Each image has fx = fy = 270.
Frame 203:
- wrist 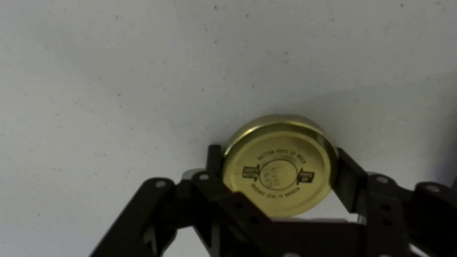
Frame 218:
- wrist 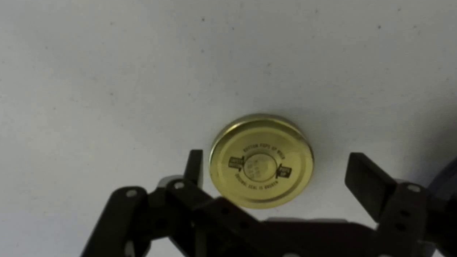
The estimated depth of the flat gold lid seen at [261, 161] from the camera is 16.8 centimeters.
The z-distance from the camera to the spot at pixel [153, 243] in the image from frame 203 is 9.3 centimeters.
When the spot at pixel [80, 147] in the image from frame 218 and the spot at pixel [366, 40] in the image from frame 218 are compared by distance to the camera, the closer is the spot at pixel [366, 40] in the image from frame 218.
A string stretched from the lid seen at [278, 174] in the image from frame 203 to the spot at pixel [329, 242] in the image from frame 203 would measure 6.6 centimeters.
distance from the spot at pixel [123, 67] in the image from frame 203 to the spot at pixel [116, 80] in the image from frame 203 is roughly 0.8 centimeters
